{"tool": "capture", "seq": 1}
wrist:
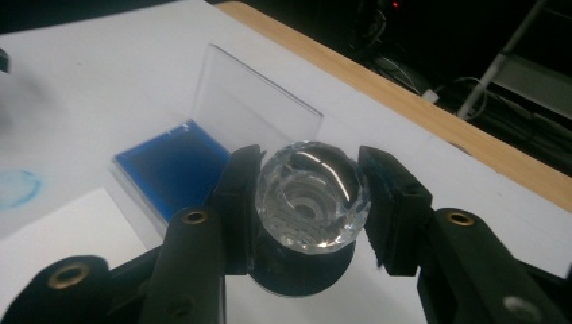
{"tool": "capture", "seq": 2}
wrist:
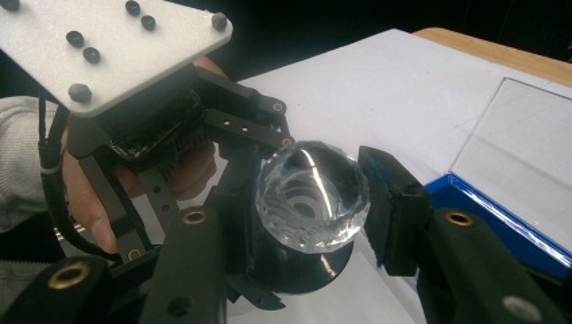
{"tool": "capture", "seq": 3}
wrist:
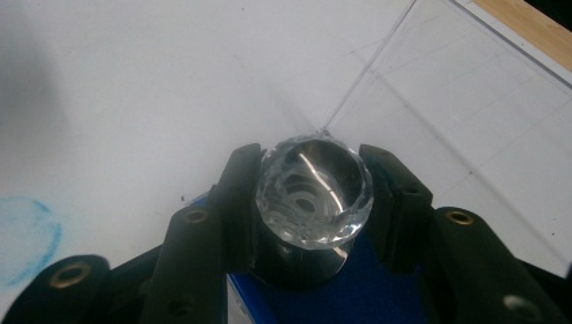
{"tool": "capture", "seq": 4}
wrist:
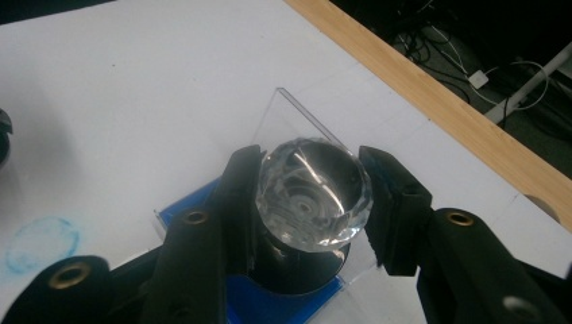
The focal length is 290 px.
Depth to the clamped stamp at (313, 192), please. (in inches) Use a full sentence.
The clamped stamp at (313, 192) is at a depth of 3.5 in.
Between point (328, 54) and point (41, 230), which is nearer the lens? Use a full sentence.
Of point (41, 230) and point (328, 54), the one in front from the camera's view is point (41, 230).
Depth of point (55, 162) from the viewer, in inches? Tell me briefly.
The depth of point (55, 162) is 10.4 in.
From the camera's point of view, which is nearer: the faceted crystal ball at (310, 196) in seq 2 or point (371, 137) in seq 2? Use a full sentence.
Looking at the faceted crystal ball at (310, 196) in seq 2 and point (371, 137) in seq 2, what sits nearer the lens is the faceted crystal ball at (310, 196) in seq 2.
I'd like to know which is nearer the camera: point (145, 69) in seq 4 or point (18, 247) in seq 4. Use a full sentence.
Comparing point (145, 69) in seq 4 and point (18, 247) in seq 4, the smaller distance from the camera belongs to point (18, 247) in seq 4.
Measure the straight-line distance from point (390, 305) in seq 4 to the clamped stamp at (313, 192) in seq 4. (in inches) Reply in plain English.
Straight-line distance, point (390, 305) in seq 4 to the clamped stamp at (313, 192) in seq 4: 7.6 in.
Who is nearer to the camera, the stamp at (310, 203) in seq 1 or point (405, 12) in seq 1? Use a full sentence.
From the camera's viewpoint, the closer of the stamp at (310, 203) in seq 1 and point (405, 12) in seq 1 is the stamp at (310, 203) in seq 1.
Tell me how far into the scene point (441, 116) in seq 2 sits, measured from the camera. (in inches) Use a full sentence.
Measured from the camera, point (441, 116) in seq 2 is 13.0 in away.
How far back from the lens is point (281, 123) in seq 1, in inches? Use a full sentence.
Looking through the camera, point (281, 123) in seq 1 is about 9.8 in away.
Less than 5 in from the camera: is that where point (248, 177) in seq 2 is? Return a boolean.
true
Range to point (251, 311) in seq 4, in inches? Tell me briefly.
The scene depth at point (251, 311) in seq 4 is 8.1 in.
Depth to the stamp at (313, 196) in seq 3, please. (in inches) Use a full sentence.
The depth of the stamp at (313, 196) in seq 3 is 3.5 in.
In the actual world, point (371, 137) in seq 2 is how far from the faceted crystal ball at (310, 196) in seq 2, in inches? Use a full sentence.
The segment joining point (371, 137) in seq 2 and the faceted crystal ball at (310, 196) in seq 2 has a length of 9.9 in.
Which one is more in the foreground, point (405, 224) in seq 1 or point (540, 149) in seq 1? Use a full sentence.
Of point (405, 224) in seq 1 and point (540, 149) in seq 1, the lower depth value goes to point (405, 224) in seq 1.
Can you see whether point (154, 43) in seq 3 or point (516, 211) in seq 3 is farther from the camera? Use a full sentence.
Seen from the camera, of point (154, 43) in seq 3 and point (516, 211) in seq 3 the further one is point (154, 43) in seq 3.
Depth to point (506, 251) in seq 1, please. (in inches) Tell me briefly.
The depth of point (506, 251) in seq 1 is 2.4 in.
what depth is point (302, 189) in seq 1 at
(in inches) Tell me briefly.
Point (302, 189) in seq 1 is at a depth of 3.6 in.
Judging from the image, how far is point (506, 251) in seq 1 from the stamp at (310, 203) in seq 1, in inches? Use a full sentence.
Point (506, 251) in seq 1 and the stamp at (310, 203) in seq 1 sit about 1.9 in from each other.
